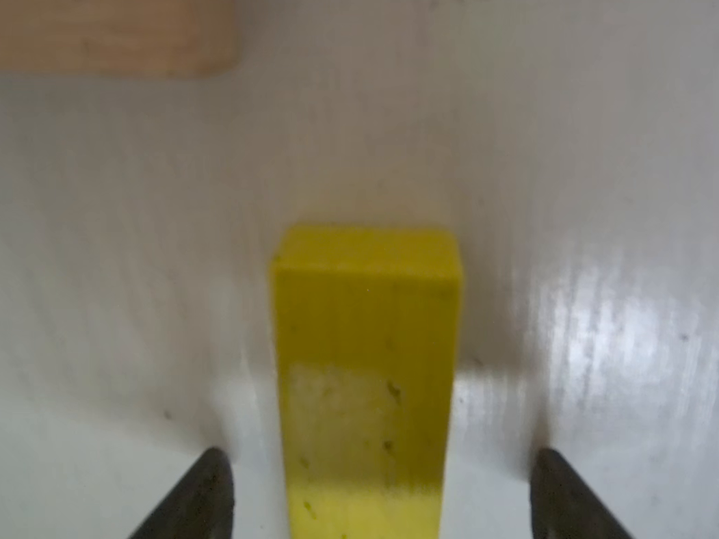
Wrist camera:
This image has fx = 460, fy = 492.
In camera terms, does the TCP go up or down to point at the yellow block seen at column 364, row 286? Use a full sentence. To face the yellow block seen at column 364, row 286 head-on, the arm should shift in its camera frame up.
